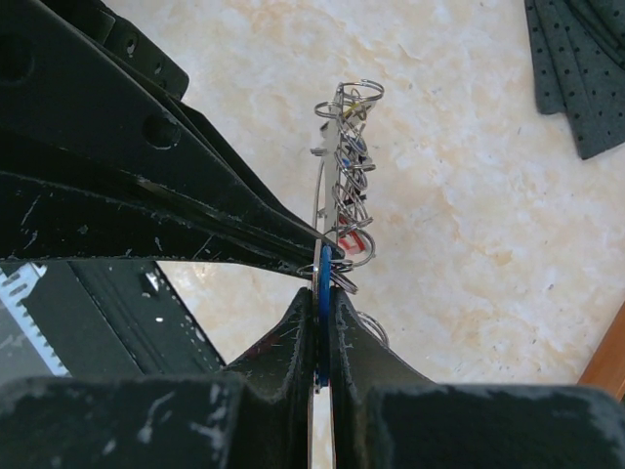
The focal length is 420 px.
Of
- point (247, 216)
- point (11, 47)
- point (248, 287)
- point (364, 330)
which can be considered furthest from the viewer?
point (248, 287)

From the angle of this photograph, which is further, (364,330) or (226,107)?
(226,107)

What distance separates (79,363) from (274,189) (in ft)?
0.78

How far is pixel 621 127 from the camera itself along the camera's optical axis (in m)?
0.39

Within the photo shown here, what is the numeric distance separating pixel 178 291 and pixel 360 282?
170 millimetres

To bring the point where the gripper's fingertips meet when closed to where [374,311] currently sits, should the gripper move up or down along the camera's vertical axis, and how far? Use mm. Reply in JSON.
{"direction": "down", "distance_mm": 52}

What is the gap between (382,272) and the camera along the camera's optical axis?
0.40 meters

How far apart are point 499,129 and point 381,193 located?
134mm

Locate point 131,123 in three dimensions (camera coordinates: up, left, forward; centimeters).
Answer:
(2.4, 3.9, 9.2)

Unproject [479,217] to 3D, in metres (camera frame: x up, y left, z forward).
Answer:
(0.017, -0.162, 0.402)

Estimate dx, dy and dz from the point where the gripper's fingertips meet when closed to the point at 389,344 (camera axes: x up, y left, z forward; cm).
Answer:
(-8.3, -6.9, 25.1)

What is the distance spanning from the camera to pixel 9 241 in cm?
8.5

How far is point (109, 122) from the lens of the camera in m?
0.09

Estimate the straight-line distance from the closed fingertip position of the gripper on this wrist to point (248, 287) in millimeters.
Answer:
259

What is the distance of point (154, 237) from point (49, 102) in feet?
0.13

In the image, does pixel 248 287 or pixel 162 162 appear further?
pixel 248 287

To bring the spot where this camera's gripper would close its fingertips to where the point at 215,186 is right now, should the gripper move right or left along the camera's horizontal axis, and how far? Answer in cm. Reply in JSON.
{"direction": "left", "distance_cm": 2.9}

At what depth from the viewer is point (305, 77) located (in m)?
0.40

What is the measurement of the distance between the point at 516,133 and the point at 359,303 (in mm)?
226

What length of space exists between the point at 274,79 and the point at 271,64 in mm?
14

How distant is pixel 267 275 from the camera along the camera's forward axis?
0.40 meters

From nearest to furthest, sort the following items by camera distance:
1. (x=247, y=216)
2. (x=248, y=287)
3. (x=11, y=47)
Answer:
(x=11, y=47) → (x=247, y=216) → (x=248, y=287)

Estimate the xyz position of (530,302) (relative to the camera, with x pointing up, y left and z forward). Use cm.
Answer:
(-6.7, -21.5, 40.3)

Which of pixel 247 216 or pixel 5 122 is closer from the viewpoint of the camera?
pixel 5 122

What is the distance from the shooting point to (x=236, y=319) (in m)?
0.40

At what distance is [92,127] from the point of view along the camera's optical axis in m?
0.09

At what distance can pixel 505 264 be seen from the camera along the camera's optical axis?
15.85 inches
